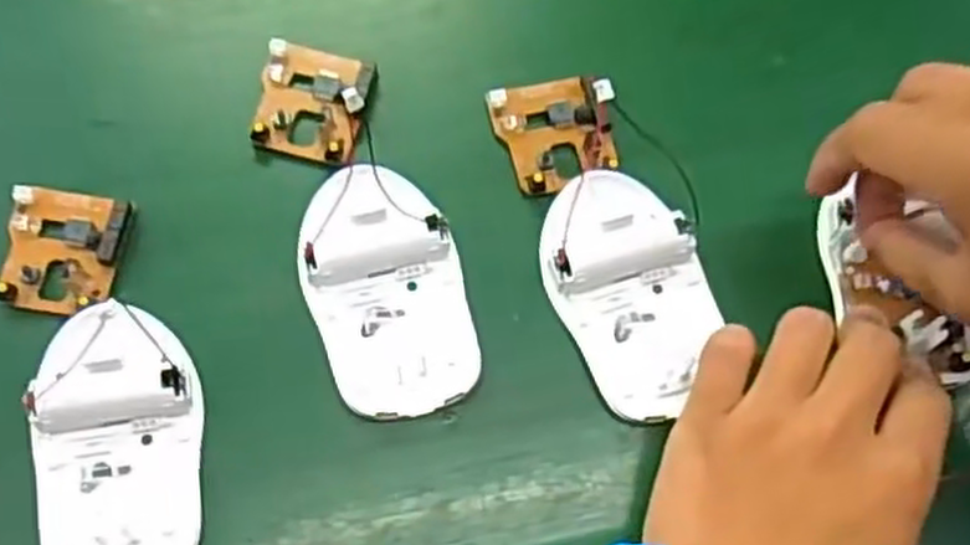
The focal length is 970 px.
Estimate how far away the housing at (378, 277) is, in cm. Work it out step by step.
Edges: (348, 165), (427, 416)
Physical span ≈ 9.7 cm
Span in the image = sqrt((427 - 348)^2 + (416 - 165)^2) = 263 px
Depth = focal length * physical span / span in the image = 970 * 9.7 / 263 = 35.8 cm
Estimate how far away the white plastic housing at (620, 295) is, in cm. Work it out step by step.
Edges: (563, 186), (682, 409)
Physical span ≈ 9.4 cm
Span in the image = sqrt((682 - 563)^2 + (409 - 186)^2) = 253 px
Depth = focal length * physical span / span in the image = 970 * 9.4 / 253 = 36.0 cm
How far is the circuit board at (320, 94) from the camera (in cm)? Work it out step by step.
Edges: (324, 51), (297, 159)
Physical span ≈ 4.5 cm
Span in the image = sqrt((324 - 297)^2 + (159 - 51)^2) = 111 px
Depth = focal length * physical span / span in the image = 970 * 4.5 / 111 = 39.3 cm
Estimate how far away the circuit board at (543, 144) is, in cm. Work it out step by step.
Edges: (490, 127), (612, 127)
Physical span ≈ 4.9 cm
Span in the image = 612 - 490 = 122 px
Depth = focal length * physical span / span in the image = 970 * 4.9 / 122 = 39.0 cm
